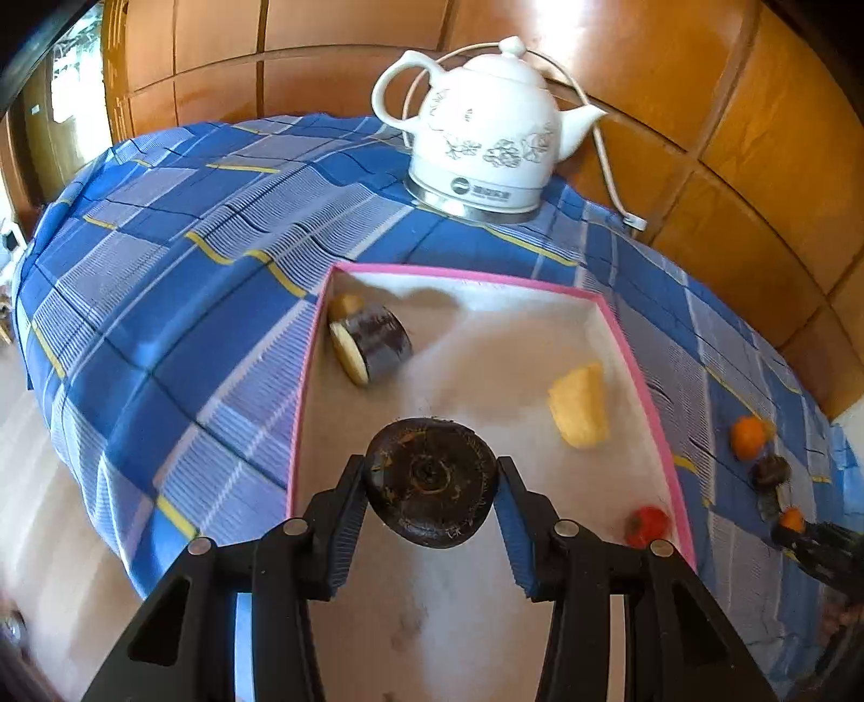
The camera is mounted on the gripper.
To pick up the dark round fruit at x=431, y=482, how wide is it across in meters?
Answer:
around 0.042 meters
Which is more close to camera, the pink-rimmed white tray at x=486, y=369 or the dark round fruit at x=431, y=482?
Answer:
the dark round fruit
